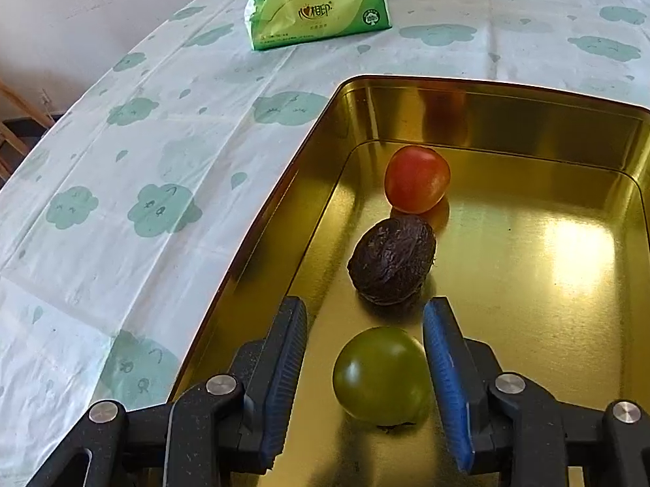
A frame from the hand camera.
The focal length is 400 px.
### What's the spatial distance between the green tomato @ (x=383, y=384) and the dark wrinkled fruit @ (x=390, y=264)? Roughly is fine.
5 cm

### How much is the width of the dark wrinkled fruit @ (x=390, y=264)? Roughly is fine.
3 cm

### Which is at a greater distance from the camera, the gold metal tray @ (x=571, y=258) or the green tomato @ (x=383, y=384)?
The gold metal tray

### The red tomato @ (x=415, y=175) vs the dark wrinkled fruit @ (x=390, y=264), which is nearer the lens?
The dark wrinkled fruit

